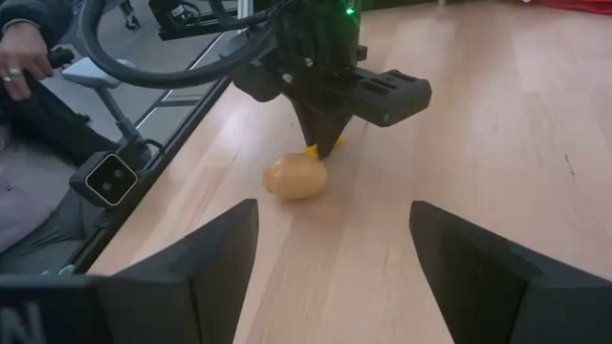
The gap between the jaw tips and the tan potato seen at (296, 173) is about 156 millimetres.
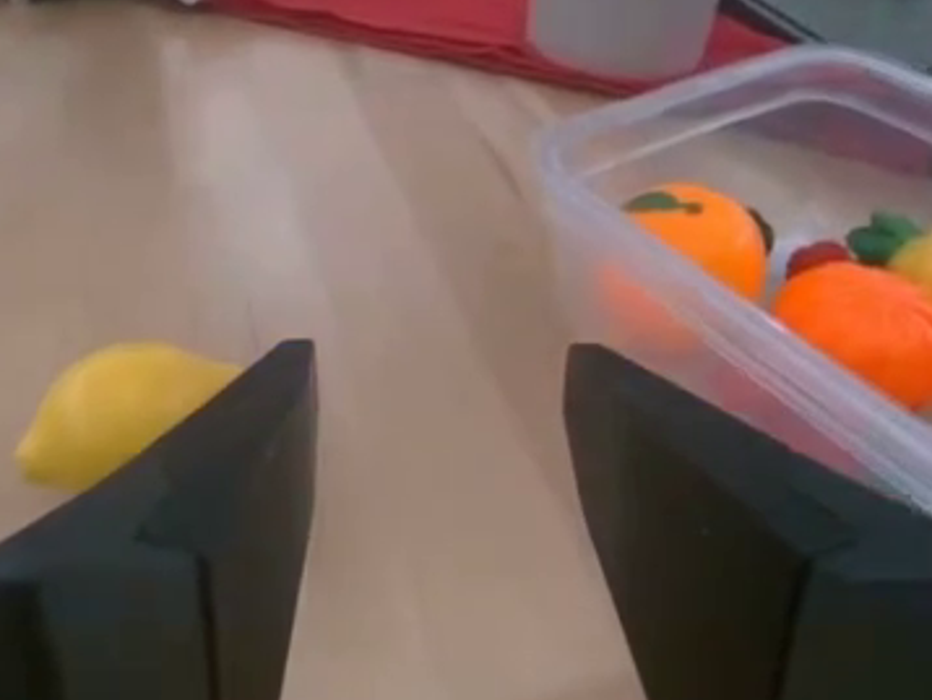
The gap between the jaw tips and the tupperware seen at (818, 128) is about 295 millimetres.
